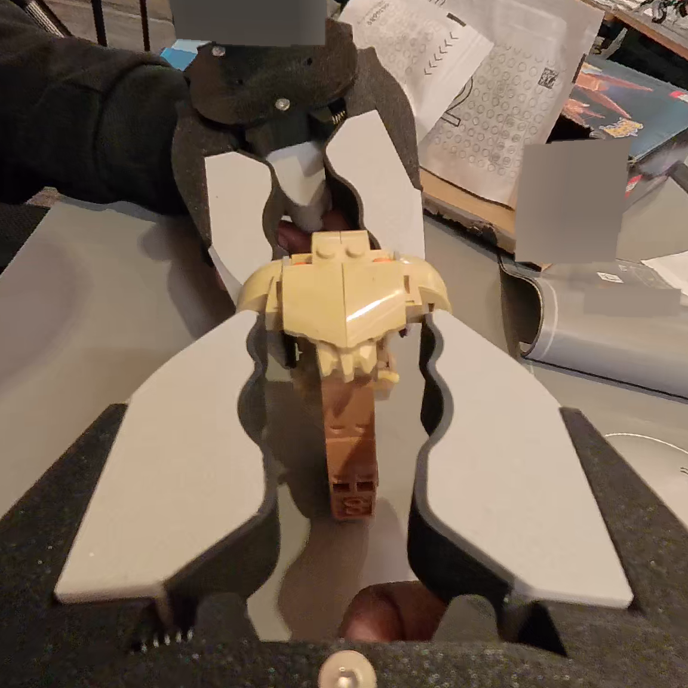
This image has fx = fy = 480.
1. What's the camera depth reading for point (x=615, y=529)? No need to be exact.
Approximately 0.07 m.
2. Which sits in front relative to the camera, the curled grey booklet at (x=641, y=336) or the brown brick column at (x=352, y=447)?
The brown brick column.
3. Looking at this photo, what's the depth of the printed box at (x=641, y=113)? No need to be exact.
Approximately 0.42 m.
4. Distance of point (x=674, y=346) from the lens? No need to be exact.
Approximately 0.26 m.
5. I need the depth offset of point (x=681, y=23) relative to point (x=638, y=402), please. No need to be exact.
Approximately 2.38 m.
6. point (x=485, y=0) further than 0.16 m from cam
Yes.
